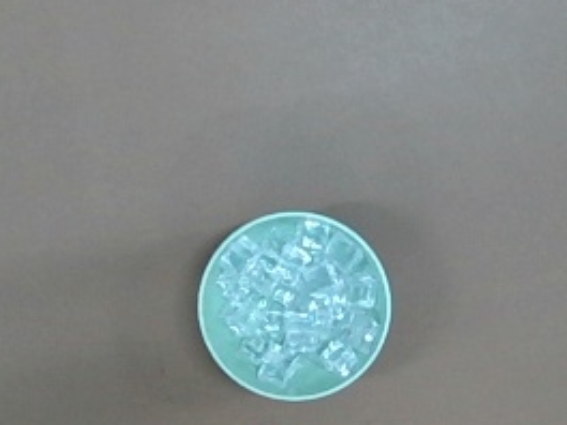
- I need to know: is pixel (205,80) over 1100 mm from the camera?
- Nope.
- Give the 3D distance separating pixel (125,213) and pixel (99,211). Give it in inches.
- Close to 0.8 in.
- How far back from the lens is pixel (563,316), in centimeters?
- Maybe 62.8 cm.
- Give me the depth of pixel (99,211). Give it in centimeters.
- The depth is 63.1 cm.
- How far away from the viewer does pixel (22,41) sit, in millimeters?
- 619 mm from the camera.
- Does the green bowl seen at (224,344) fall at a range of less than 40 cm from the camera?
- Nope.
